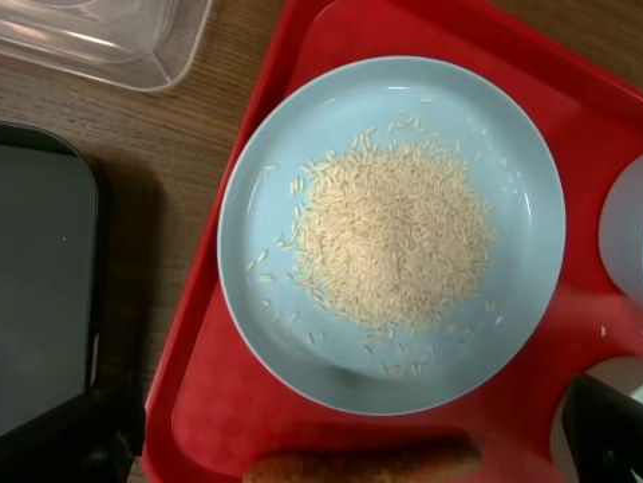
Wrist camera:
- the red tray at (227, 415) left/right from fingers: 0.070 metres left
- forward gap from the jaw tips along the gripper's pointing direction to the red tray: 0.099 metres
